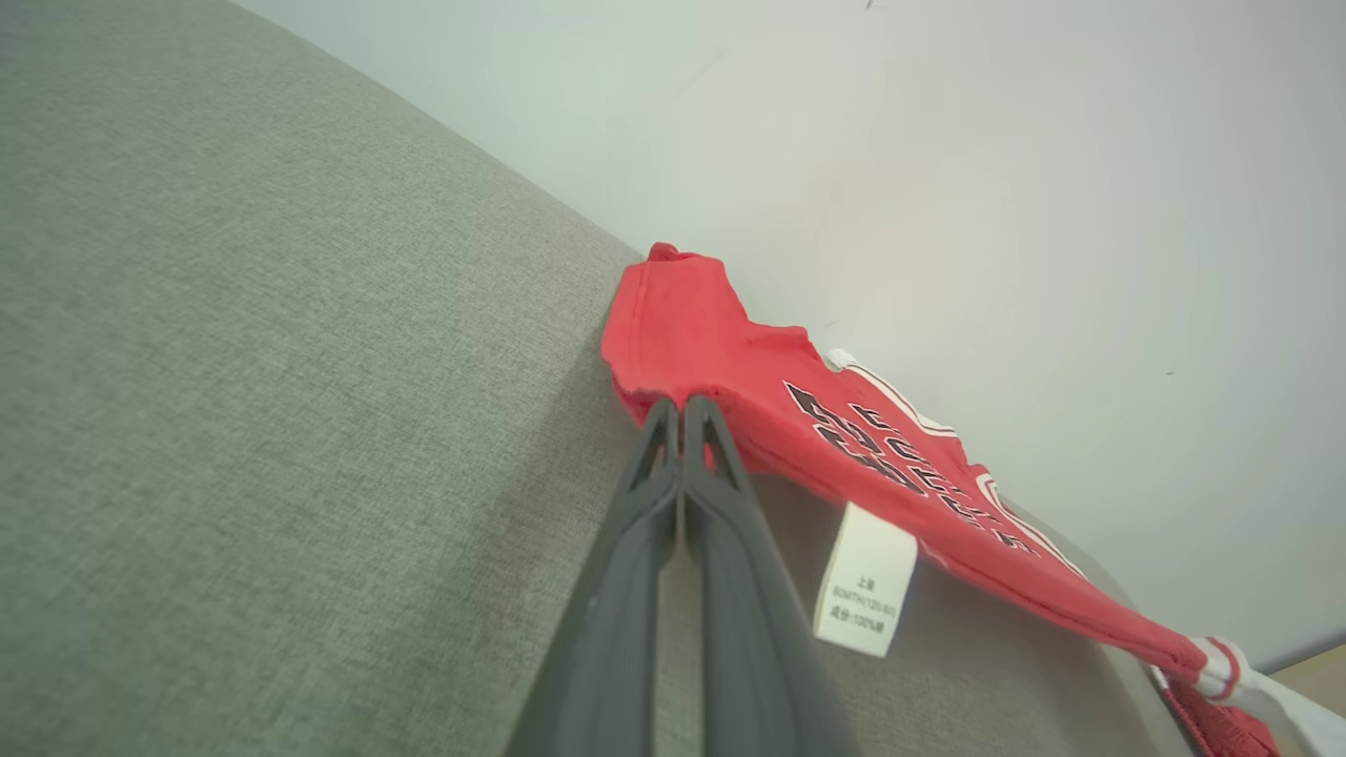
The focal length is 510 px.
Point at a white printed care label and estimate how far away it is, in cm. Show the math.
Pixel: (867, 579)
Edges: (846, 646), (885, 522)
Size in the image = √((885 − 846)² + (646 − 522)²) = 130 px
Actual size ≈ 3.4 cm
Distance from the camera = focal length × actual size / size in the image = 510 × 3.4 / 130 = 13.3 cm
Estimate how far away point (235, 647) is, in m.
0.104
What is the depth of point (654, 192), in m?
0.516
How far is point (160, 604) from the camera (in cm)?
10.1
